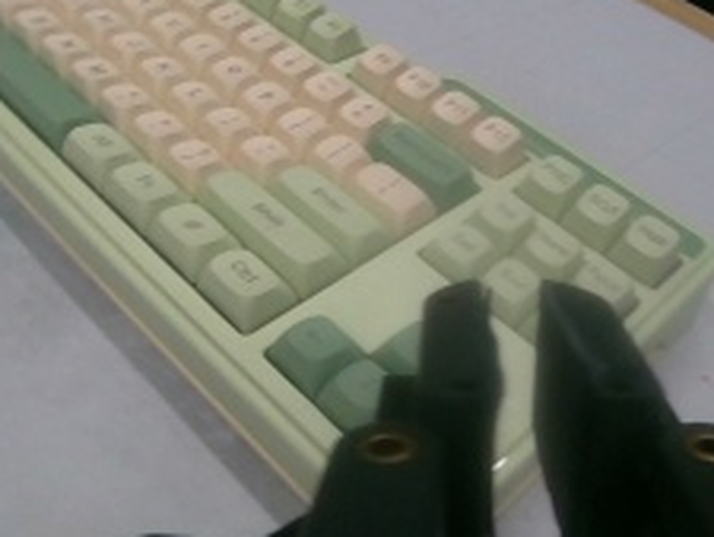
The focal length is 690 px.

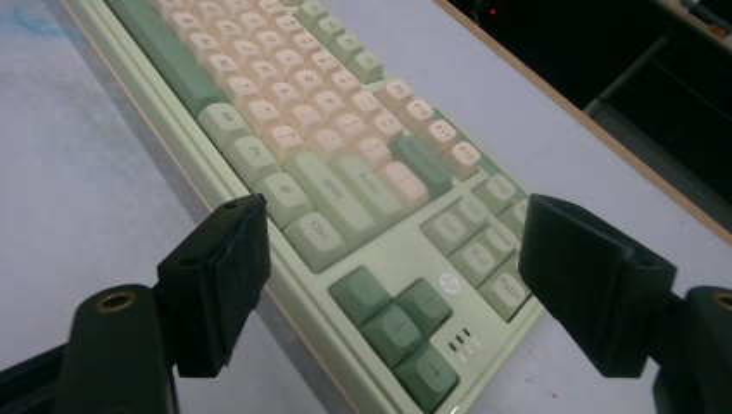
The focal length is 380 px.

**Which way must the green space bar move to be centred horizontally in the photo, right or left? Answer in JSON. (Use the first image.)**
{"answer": "right"}

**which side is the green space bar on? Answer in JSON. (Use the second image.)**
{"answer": "left"}

